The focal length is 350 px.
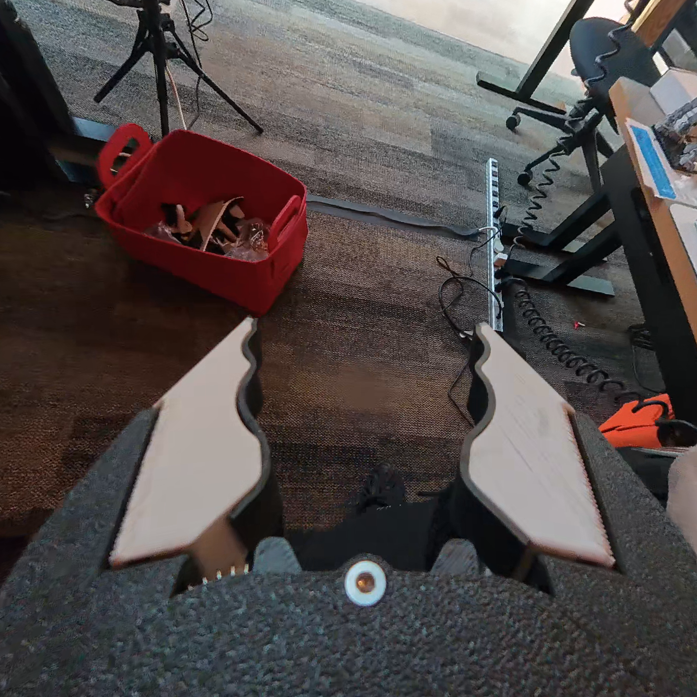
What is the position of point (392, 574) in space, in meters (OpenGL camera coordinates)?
(0.007, -0.035, -0.054)

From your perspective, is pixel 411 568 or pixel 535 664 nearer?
pixel 535 664

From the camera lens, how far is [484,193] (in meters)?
1.585

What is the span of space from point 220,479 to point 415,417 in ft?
3.521

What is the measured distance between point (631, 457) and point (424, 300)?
1011mm

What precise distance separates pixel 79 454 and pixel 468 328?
119.8 centimetres

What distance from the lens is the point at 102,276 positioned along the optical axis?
1.064 m

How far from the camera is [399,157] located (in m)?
1.545

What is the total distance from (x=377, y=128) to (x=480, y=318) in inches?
38.09

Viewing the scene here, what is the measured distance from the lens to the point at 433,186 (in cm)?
152.4

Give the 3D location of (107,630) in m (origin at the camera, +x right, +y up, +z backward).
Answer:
(-0.034, -0.040, -0.052)

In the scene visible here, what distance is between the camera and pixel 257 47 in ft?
5.259

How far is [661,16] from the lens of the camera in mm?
1769

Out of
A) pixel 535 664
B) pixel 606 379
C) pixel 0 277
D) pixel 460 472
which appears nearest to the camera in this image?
pixel 535 664

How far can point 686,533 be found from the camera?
0.212m

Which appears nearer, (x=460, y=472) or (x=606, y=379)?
(x=460, y=472)

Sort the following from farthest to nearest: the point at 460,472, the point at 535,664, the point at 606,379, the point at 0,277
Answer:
the point at 0,277, the point at 606,379, the point at 460,472, the point at 535,664

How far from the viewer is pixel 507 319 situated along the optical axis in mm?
1327

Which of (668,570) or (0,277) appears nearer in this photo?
(668,570)

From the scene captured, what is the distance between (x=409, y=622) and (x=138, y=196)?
118.1cm

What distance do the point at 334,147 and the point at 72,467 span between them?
1389 millimetres

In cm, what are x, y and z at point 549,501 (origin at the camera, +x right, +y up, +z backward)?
(3.9, -3.0, -6.5)

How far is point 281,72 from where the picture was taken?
157.8cm
